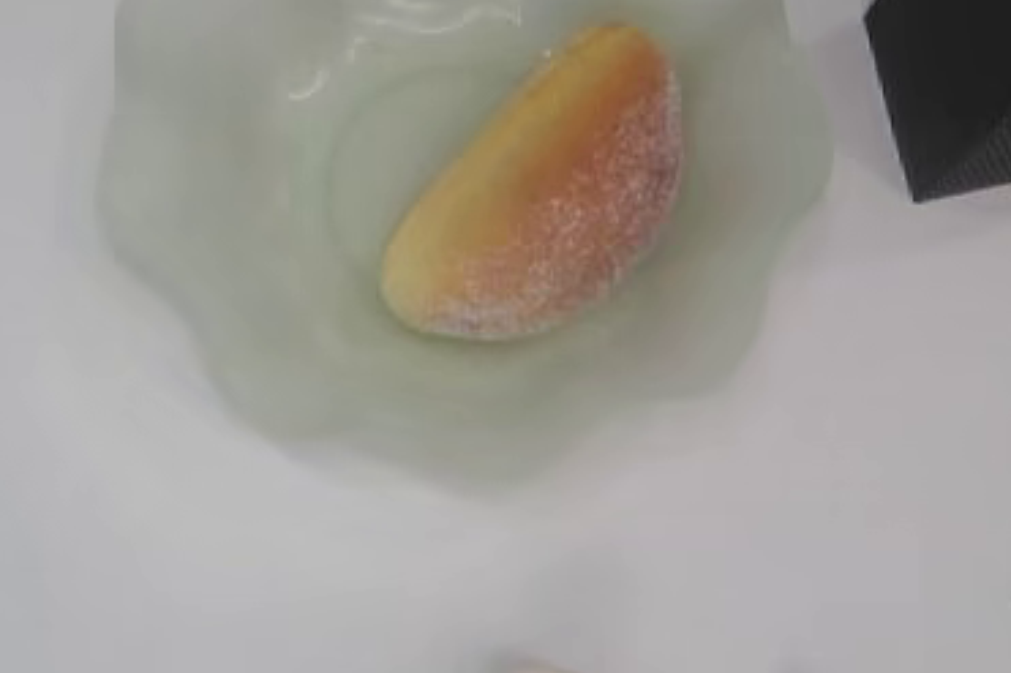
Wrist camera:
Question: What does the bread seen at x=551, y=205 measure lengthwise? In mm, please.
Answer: About 110 millimetres, I think.

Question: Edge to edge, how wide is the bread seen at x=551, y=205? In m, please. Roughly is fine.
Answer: 0.06 metres or so.

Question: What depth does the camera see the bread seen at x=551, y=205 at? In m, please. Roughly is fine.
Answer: The depth is 0.40 metres.

